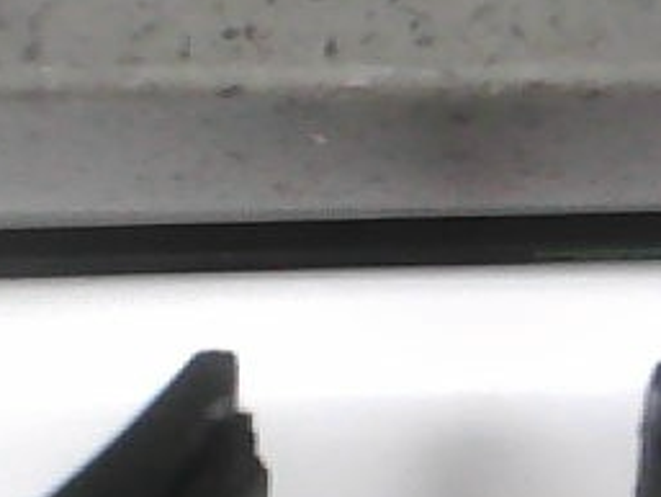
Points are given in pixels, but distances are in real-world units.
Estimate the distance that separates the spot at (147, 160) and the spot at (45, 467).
3.4 inches

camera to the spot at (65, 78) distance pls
5.5 inches

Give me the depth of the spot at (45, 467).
8.8 inches

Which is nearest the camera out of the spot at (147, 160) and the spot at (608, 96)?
The spot at (608, 96)

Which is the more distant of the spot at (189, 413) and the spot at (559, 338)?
The spot at (559, 338)

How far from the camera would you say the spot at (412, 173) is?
6.3 inches

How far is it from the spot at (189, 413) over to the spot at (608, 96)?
2.3 inches

